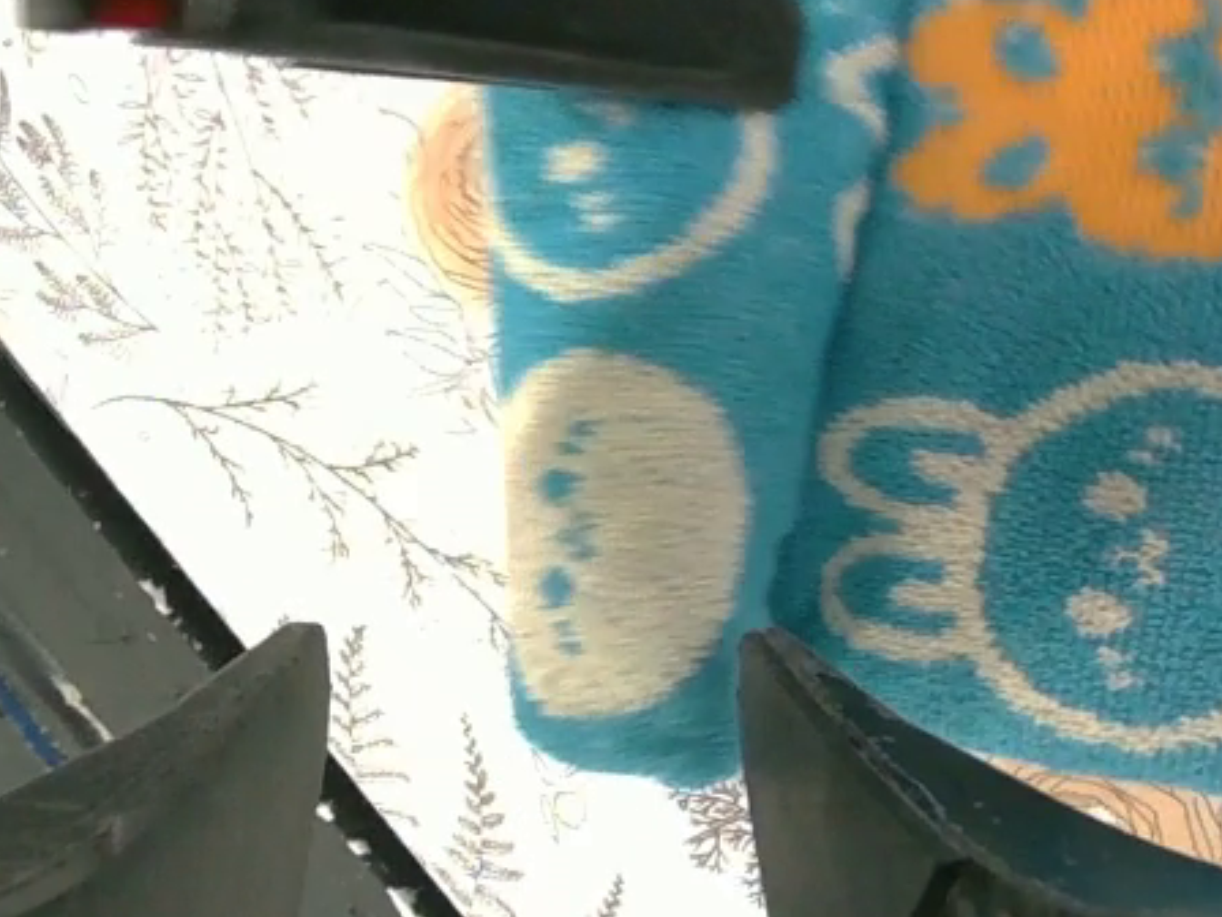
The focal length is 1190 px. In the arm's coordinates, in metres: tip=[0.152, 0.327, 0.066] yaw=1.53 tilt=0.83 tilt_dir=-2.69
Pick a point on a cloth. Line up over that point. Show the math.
Cloth: at (1067, 367)
Where the gripper would land: (595, 613)
Gap right in the picture ≈ 0.057 m
Gap up in the picture ≈ 0.034 m
Picture right, in the arm's axes = (cos(yaw), sin(yaw)) = (cos(1.53), sin(1.53)) = (0.041, 0.999)
Picture up, in the arm's axes = (-sin(yaw), cos(yaw)) = (-0.999, 0.041)
Move = gap right × picture right + gap up × picture up = 0.057 × (0.041, 0.999) + 0.034 × (-0.999, 0.041) = (-0.032, 0.058) m
New position = tip + move = (0.152, 0.327) + (-0.032, 0.058) = (0.120, 0.385) m
Distance to move = √((-0.032)² + 0.058²) = 0.066 m
Already lined up (within 0.02 m)? 0.066 ≥ 0.02, so no
